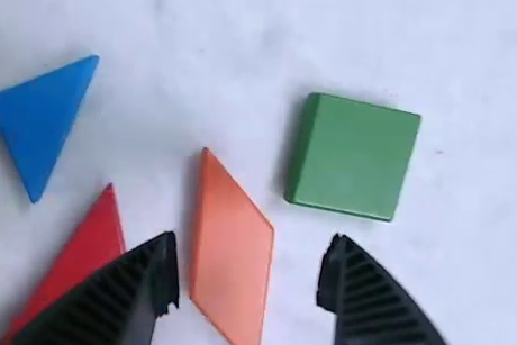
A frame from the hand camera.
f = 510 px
With the gripper opened to 53 millimetres, will the green square seen at (353,153) fit between the fingers? Answer yes or no. Answer: Yes
Could you tell me how far apart the small blue triangle seen at (43,118) and the orange parallelogram seen at (232,254) really are? Use a full sentence. Answer: The distance from the small blue triangle seen at (43,118) to the orange parallelogram seen at (232,254) is 71 millimetres.
In this picture, how far from the camera is the orange parallelogram seen at (232,254)? Use a full sentence. Answer: The z-distance from the camera to the orange parallelogram seen at (232,254) is 162 millimetres.
